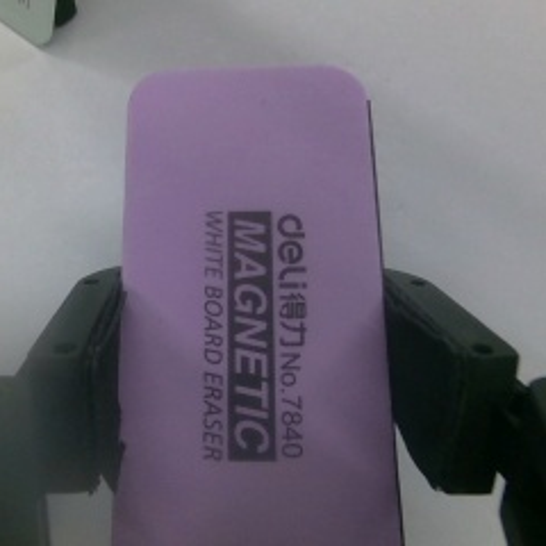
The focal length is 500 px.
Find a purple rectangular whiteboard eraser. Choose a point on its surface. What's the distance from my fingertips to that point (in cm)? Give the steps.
Where the fingertips would meet: at (243, 301), depth ≈ 11.2 cm
Purple rectangular whiteboard eraser: at (260, 460), depth ≈ 8.3 cm
Ahead = object depth − fingertip depth = 8.3 − 11.2 = -2.9 cm
Right of the fingertips ≈ 0.1 cm
Down from the fingertips ≈ 2.5 cm
Distance = √(ahead² + right² + down²) = √((-2.9)² + 0.1² + 2.5²) = 3.8 cm
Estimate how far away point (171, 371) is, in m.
0.087
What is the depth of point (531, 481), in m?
0.063
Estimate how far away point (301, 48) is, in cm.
19.7
